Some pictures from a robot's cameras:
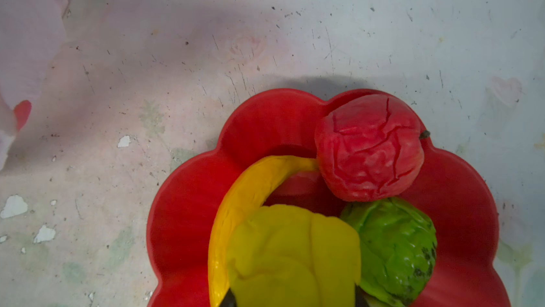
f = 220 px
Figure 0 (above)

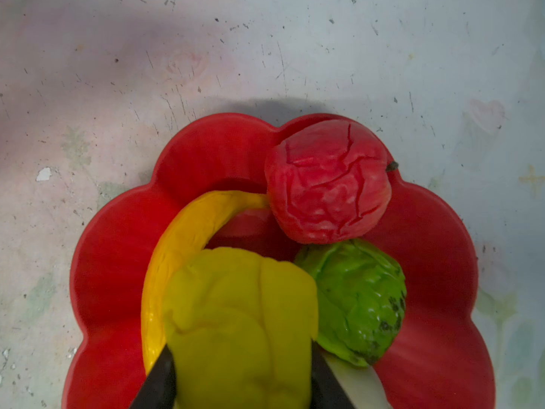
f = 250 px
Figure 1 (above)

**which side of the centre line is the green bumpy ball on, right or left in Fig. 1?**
right

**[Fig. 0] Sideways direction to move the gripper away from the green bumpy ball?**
left

